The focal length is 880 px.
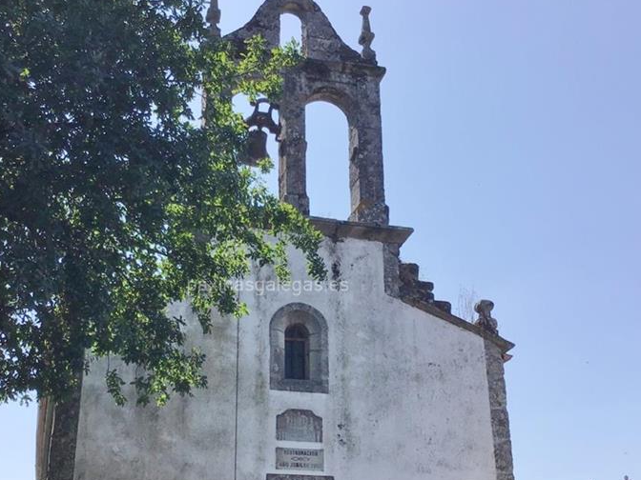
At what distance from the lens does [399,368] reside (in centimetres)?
1265

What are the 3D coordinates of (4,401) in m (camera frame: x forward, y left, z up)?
(8.50, 3.13, -1.60)

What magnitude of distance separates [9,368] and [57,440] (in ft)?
9.56

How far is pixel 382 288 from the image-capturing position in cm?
1315

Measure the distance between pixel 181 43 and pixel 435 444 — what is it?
6.55m

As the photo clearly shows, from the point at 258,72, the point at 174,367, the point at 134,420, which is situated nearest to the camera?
the point at 174,367

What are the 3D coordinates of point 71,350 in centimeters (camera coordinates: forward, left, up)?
(817, 236, -105)

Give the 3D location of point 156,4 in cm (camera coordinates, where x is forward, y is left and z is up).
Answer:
(902, 167, 240)

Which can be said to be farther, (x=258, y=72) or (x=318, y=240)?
(x=258, y=72)

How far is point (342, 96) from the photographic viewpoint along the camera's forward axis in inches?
570

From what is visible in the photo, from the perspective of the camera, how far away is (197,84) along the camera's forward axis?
9.28 metres

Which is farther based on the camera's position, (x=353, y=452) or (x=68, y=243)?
(x=353, y=452)

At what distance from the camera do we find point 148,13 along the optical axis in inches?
351

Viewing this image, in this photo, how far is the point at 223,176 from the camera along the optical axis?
8902 mm

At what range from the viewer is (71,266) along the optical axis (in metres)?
7.89

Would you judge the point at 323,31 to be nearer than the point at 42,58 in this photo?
No

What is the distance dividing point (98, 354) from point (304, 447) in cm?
424

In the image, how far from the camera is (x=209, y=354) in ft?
39.2

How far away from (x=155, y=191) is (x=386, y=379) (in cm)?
569

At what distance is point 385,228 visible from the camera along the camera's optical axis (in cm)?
1340

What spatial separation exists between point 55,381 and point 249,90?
4.27 metres

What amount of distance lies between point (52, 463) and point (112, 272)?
396 centimetres

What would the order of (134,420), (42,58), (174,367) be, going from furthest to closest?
(134,420) → (174,367) → (42,58)
